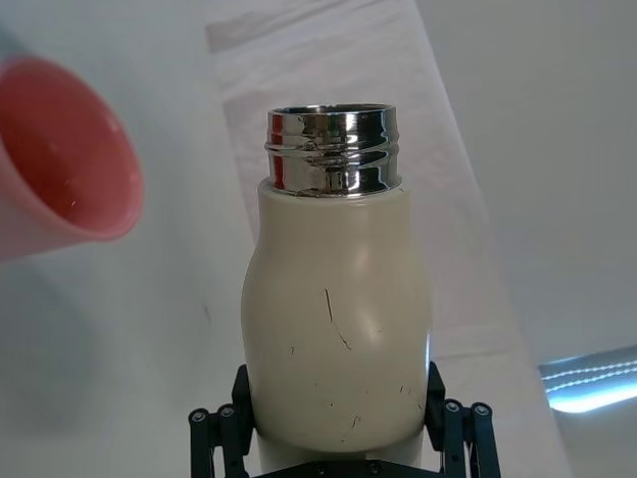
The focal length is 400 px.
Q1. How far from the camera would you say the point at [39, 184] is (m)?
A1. about 0.176 m

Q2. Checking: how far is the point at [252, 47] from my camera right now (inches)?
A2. about 24.7 in

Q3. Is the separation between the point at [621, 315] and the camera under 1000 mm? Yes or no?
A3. yes

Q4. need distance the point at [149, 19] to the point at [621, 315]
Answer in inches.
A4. about 31.4 in

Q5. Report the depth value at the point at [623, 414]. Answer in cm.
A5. about 65.1 cm

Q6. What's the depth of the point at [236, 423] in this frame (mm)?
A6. about 146 mm

